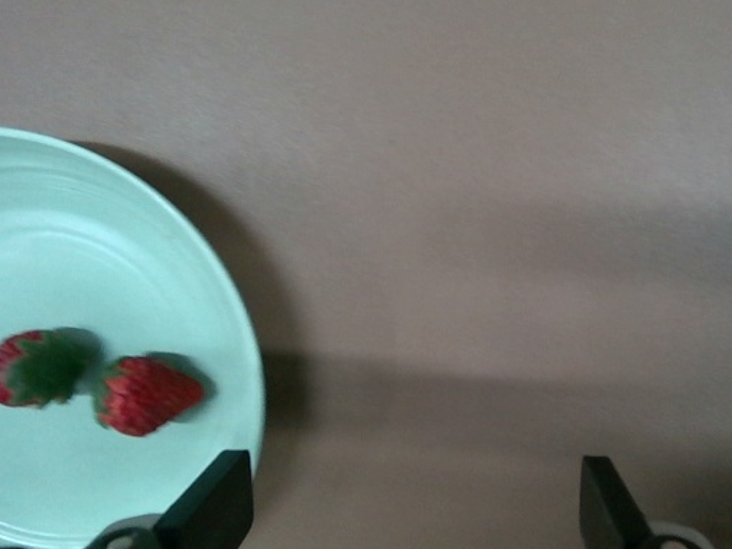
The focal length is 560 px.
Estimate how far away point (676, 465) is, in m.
0.249
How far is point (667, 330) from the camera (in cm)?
24.0
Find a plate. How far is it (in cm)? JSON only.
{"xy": [90, 250], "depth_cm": 23.0}
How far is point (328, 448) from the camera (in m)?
0.247
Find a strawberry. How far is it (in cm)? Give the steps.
Pixel: (140, 392)
Opposite edges: (102, 377), (177, 414)
Size in the image = √((177 - 102)² + (414 - 377)²) = 84 px
Physical size ≈ 3.1 cm
Depth = focal length · physical size / size in the image = 560 · 3.1 / 84 = 20.7 cm
